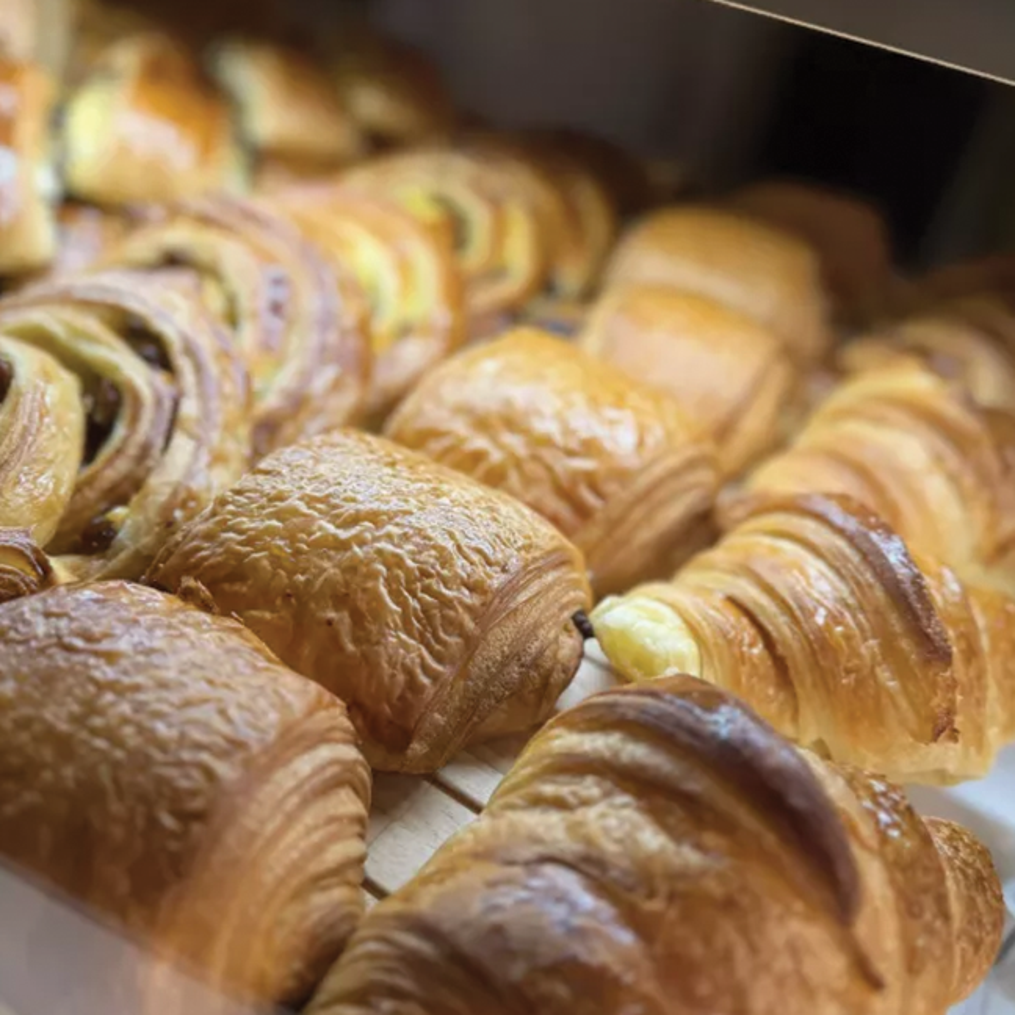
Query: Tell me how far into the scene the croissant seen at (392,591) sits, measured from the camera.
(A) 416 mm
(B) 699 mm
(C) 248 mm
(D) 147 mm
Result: A
